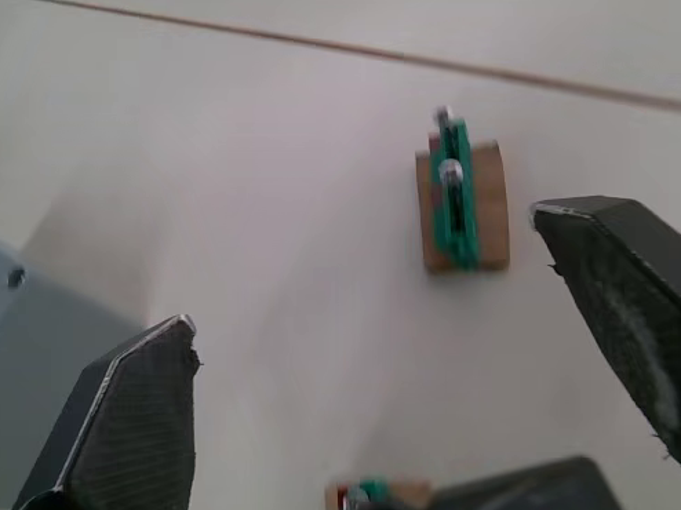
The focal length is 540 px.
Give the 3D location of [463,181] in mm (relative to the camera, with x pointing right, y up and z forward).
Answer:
(35, 21, 156)

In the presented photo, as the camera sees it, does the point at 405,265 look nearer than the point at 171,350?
No

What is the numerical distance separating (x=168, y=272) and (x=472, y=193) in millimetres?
107

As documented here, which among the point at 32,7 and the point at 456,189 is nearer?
the point at 456,189

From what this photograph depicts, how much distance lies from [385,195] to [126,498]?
12.9 centimetres

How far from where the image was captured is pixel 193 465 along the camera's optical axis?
0.290 feet

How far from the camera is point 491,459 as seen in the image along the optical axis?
135mm

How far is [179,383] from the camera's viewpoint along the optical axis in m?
0.093

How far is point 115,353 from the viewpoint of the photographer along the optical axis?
88 mm

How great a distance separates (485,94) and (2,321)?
17.0 centimetres

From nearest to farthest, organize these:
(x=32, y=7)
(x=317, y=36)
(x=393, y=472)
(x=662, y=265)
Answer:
(x=662, y=265) → (x=393, y=472) → (x=317, y=36) → (x=32, y=7)

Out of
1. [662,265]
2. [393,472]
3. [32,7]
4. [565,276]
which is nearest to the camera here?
[662,265]

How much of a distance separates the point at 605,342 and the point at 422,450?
2.83 inches

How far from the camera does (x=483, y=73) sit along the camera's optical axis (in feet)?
0.649

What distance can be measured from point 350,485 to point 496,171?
10.3cm

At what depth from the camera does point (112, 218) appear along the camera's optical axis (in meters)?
0.215

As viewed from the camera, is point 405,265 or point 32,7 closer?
point 405,265

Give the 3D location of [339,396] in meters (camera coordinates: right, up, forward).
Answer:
(0.000, -0.040, 0.153)

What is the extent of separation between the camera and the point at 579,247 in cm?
8.6

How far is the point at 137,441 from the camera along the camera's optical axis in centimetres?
7.6

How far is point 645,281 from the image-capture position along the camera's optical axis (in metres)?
0.070

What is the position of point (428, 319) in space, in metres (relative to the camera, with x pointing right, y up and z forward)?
(0.025, -0.019, 0.157)

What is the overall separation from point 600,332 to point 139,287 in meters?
0.155
